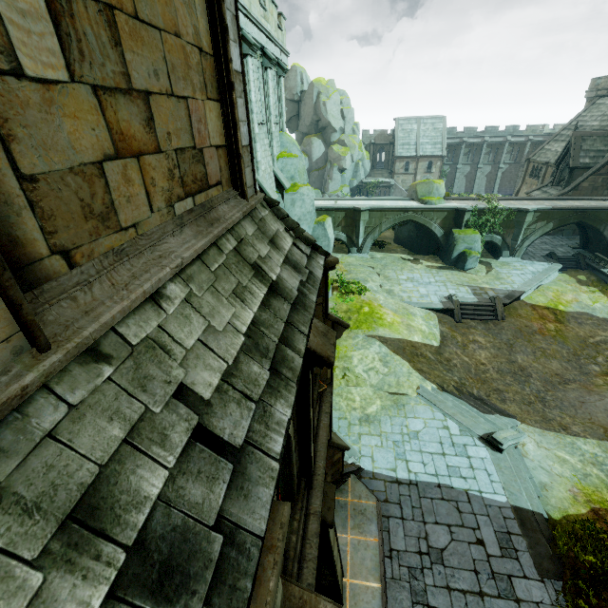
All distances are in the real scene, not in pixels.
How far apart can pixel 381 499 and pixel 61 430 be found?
12177 millimetres

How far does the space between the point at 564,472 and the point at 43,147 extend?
17912 mm

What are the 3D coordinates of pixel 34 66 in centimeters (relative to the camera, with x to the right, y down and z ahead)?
(-154, -136, 174)

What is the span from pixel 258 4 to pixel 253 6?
3.34 feet

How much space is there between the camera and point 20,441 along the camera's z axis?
1425 millimetres

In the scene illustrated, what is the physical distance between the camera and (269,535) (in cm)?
209

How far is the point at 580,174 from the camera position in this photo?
32312 millimetres

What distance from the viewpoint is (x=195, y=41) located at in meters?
3.43

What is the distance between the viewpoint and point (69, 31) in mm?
1943

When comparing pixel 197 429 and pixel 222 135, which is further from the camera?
pixel 222 135

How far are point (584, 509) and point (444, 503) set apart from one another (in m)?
5.06

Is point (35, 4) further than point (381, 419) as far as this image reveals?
No

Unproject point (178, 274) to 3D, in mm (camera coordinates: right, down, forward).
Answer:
(-1159, -276, 2799)

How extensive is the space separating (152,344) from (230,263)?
1.58m

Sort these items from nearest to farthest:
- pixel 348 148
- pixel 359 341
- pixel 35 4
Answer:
1. pixel 35 4
2. pixel 359 341
3. pixel 348 148

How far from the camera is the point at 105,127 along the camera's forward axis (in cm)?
226

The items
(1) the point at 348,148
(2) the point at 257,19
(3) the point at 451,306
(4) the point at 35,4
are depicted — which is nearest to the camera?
(4) the point at 35,4

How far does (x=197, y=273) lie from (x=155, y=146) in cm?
122

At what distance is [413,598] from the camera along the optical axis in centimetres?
873

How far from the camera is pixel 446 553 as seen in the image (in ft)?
31.6

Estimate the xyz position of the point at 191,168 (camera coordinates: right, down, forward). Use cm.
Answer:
(-129, -155, 348)

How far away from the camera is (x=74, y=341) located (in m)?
1.81

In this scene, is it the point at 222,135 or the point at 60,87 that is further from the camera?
the point at 222,135
